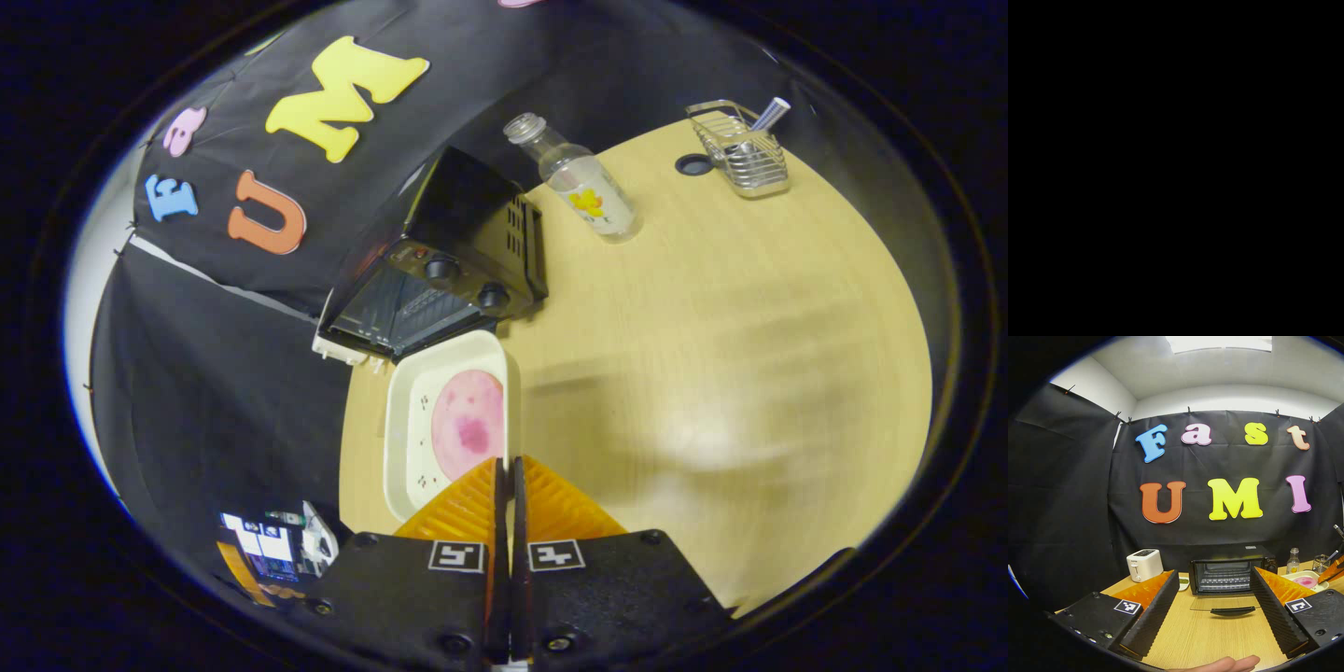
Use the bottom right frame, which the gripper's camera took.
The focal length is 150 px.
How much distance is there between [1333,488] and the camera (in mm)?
619

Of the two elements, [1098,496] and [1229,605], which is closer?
[1229,605]

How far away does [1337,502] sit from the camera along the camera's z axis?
0.589 metres

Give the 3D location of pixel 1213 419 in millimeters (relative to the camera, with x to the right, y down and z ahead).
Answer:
(250, -773, 989)

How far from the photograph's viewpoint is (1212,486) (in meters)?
0.915

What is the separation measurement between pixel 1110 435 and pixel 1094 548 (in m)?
0.882

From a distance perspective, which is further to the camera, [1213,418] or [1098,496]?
[1213,418]

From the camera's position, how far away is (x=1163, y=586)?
0.357 feet

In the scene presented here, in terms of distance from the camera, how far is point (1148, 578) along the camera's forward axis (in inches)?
24.93

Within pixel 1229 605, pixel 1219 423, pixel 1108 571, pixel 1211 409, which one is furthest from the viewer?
pixel 1211 409

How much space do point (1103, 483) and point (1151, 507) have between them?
0.380 metres

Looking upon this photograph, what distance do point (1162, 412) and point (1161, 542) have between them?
4.450ft

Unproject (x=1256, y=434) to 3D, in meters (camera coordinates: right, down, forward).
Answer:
(0.570, -0.622, 0.903)

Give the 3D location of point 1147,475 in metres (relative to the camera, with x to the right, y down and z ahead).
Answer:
(-0.205, -0.227, 1.019)

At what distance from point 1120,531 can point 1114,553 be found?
18.3 cm

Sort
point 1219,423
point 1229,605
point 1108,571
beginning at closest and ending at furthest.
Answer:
point 1229,605
point 1108,571
point 1219,423

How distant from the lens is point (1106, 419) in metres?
0.905

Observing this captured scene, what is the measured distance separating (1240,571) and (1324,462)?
3.680 feet

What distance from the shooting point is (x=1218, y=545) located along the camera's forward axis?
83.7 centimetres

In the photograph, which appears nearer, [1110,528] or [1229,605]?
[1229,605]

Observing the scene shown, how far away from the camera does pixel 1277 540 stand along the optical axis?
735 mm

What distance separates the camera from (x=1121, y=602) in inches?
2.90

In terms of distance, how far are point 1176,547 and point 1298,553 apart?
812 millimetres
